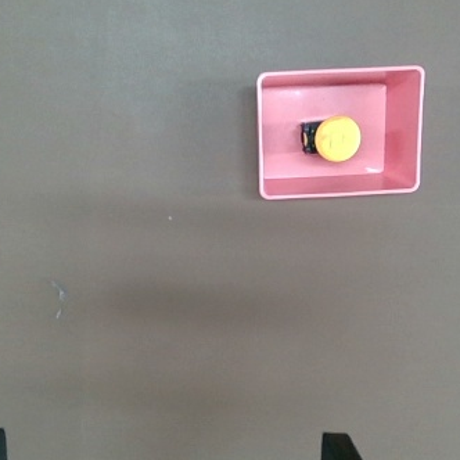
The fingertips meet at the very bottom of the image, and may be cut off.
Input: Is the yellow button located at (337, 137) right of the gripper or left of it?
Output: Right.
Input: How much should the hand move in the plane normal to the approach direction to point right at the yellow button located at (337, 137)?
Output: 5.0 inches to the right; 4.8 inches up.
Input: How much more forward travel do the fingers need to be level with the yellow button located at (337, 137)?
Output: 12.0 inches.
